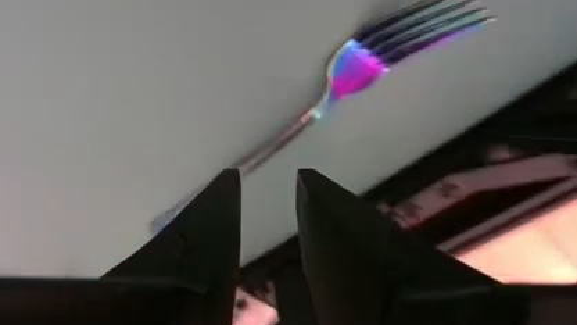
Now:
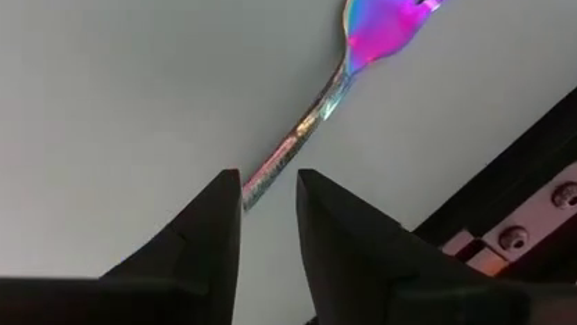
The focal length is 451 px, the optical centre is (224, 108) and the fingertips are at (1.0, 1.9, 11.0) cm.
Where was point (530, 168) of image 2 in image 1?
[430, 172]
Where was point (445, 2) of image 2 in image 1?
[392, 68]
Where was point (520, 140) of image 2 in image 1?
[429, 152]
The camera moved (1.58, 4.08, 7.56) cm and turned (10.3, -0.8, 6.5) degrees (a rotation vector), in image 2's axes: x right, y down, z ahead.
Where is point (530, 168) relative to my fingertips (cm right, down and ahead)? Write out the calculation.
Same point in image 1: (430, 172)
Lens distortion: small
Without the rotation = (430, 172) rotated by (-10.3, 0.8, -6.5) degrees = (457, 233)
Parallax in x = 457 - 530 = -73 px
Pixels from centre = 457 - 224 = 233 px
Depth = (focal length * move right - pixels from centre * move ahead) / parallax = (451 * 1.58 - 233 * 7.56) / (-73) = (712.58 - 1761.48) / (-73) = -1048.9 / (-73) = 14.4 cm
Right of the camera = (x - centre x) * depth / focal length = (530 - 224) * 14.4 / 451 = 9.8 cm
Down from the camera = (y - centre y) * depth / focal length = (168 - 108) * 14.4 / 451 = 1.9 cm
From the fingertips = (right, down, depth) - fingertips = (9.8, 1.9, 14.4) - (1.0, 1.9, 11.0) = (8.8, 0.0, 3.4) cm
Between the fingers? no
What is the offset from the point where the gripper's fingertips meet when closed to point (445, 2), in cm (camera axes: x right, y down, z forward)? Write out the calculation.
Same point in image 1: (392, 68)
Lens distortion: small
Without the rotation = (392, 68) rotated by (-10.3, 0.8, -6.5) degrees = (398, 130)
Parallax in y = 130 - 2 = 128 px
Pixels from centre = 130 - 108 = 22 px
Depth = (focal length * move down - pixels from centre * move ahead) / parallax = (451 * 4.08 - 22 * 7.56) / 128 = (1840.08 - 166.32) / 128 = 1673.76 / 128 = 13.1 cm
Right of the camera = (x - centre x) * depth / focal length = (445 - 224) * 13.1 / 451 = 6.4 cm
Down from the camera = (y - centre y) * depth / focal length = (2 - 108) * 13.1 / 451 = -3.1 cm
From the fingertips = (right, down, depth) - fingertips = (6.4, -3.1, 13.1) - (1.0, 1.9, 11.0) = (5.4, -5.0, 2.1) cm
Between the fingers? no
